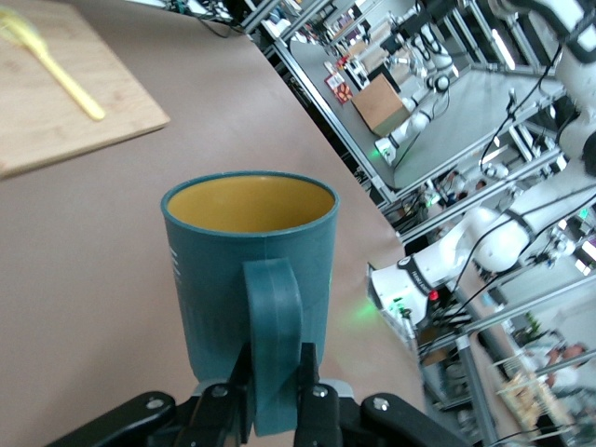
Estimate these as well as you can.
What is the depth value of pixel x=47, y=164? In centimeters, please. around 42.2 centimeters
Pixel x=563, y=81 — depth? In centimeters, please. around 81.5 centimeters
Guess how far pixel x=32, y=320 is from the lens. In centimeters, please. around 32.6 centimeters
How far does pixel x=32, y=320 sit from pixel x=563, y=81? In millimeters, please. around 1061 millimeters
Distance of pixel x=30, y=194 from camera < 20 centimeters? no
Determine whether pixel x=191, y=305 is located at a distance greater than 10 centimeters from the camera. yes
